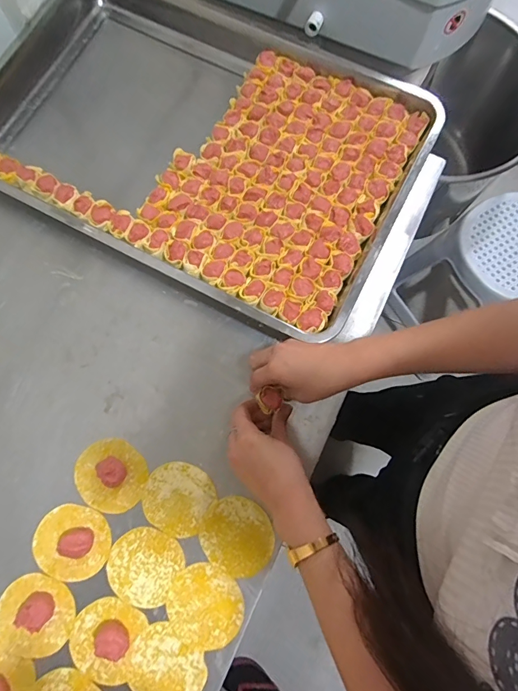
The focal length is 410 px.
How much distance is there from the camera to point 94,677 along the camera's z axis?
0.43 metres

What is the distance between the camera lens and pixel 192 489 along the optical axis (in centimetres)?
47.5

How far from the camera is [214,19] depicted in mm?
615

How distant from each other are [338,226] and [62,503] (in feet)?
1.58

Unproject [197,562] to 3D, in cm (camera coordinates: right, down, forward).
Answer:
(-7.1, 24.8, 45.7)

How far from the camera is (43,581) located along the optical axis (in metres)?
0.45

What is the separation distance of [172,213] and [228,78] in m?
0.27

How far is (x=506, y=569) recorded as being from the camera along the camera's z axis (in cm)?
18.4

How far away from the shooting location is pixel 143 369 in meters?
0.51

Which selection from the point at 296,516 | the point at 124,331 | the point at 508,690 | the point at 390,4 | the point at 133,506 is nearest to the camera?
the point at 508,690

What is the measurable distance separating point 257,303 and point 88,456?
277 millimetres

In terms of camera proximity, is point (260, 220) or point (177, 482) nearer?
point (177, 482)

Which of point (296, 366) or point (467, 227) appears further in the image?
point (467, 227)

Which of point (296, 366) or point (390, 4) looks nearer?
point (296, 366)

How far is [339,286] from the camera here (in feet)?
1.68

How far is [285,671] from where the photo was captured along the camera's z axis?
1106 millimetres

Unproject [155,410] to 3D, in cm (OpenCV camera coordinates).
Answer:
(-12.9, 8.1, 49.8)

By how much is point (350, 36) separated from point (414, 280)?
716mm

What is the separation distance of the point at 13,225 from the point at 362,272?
481 mm

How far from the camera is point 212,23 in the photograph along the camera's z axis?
61.8cm

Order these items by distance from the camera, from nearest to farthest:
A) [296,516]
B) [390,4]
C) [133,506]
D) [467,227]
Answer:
[296,516] → [133,506] → [390,4] → [467,227]

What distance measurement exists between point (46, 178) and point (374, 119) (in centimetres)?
45.7

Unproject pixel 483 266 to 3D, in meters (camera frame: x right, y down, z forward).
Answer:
(0.505, -0.176, 0.929)
